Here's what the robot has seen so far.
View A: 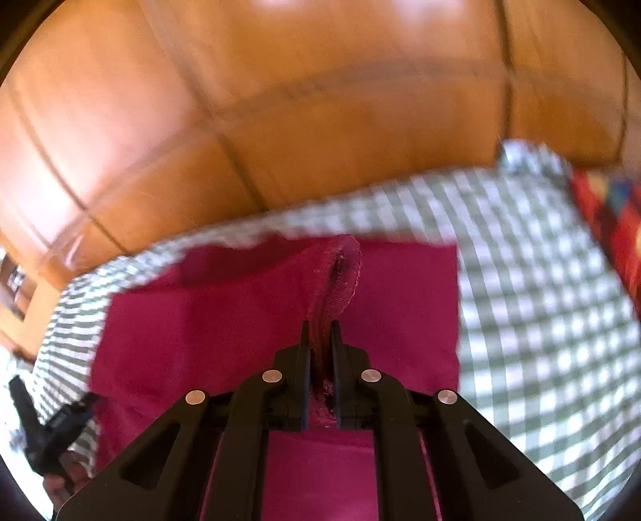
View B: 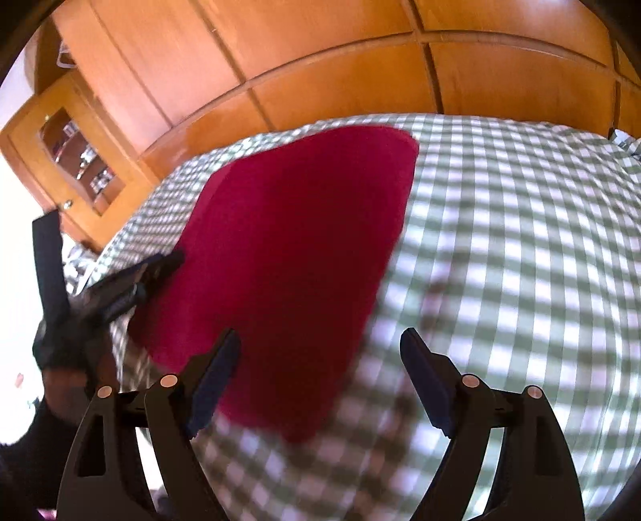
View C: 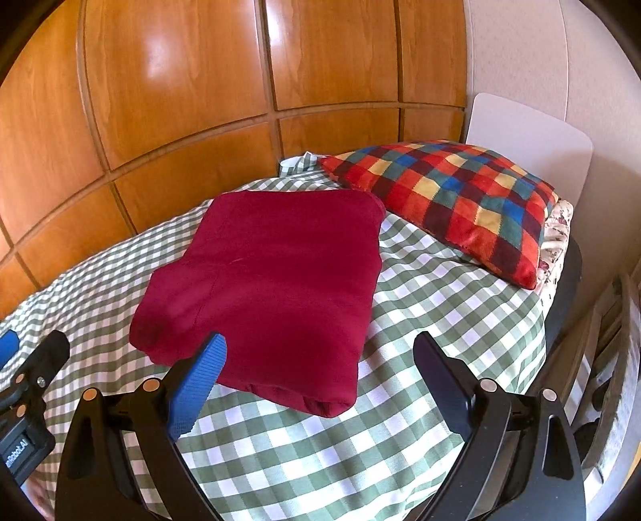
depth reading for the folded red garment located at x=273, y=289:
18.9 cm
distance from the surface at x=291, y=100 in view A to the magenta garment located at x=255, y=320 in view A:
25.4 cm
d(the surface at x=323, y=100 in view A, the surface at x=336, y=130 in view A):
4.5 cm
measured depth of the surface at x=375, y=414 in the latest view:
16.5 cm
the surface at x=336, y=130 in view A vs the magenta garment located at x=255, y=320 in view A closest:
the magenta garment located at x=255, y=320 in view A
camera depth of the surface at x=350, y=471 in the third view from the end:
13.0 cm
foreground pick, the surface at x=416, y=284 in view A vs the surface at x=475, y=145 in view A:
the surface at x=416, y=284 in view A
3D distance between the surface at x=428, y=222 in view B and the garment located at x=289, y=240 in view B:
12.1 cm
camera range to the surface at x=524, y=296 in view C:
21.6 cm
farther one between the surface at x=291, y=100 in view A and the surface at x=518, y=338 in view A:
the surface at x=291, y=100 in view A
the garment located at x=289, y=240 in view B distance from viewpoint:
19.6 cm
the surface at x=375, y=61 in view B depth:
31.4 cm
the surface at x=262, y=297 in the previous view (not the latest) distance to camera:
17.9 cm
